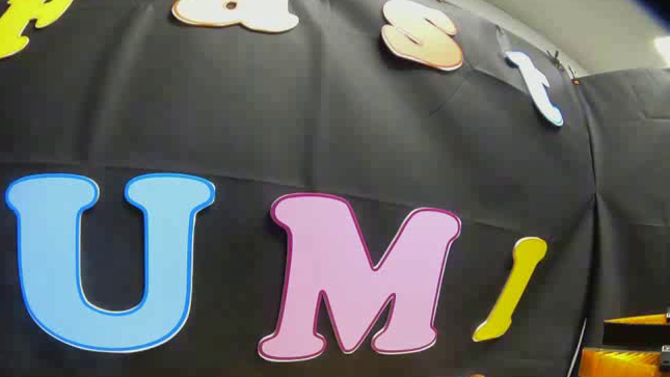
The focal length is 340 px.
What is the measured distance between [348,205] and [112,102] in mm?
407

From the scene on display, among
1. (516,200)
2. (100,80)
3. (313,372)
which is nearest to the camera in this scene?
(100,80)

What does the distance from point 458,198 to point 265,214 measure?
355 millimetres

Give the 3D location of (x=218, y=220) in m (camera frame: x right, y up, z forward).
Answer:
(-0.163, -0.049, 0.447)

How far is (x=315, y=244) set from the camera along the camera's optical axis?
490 mm

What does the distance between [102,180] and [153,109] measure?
0.142 m

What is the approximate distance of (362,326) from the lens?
0.522m

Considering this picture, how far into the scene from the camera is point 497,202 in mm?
599

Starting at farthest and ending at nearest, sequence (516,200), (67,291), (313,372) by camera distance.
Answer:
(516,200), (313,372), (67,291)

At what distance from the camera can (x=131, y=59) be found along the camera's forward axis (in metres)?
0.436

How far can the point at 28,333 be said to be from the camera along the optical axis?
0.991 feet

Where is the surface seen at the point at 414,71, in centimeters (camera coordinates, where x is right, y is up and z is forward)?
(16.5, 26.8, 61.2)

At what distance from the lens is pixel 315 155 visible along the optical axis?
51.1 cm

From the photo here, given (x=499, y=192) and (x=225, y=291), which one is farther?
(x=499, y=192)

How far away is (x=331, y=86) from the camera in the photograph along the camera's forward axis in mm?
547

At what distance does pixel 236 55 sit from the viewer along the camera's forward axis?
0.509m

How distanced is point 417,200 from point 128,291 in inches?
19.37

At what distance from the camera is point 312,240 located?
1.604ft

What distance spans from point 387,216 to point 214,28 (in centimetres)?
47.8

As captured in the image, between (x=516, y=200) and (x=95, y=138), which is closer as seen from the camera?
(x=95, y=138)

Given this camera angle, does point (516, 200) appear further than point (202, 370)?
Yes

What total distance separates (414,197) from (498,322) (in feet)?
1.127

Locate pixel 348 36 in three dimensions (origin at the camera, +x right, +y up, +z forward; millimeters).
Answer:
(44, 343, 599)
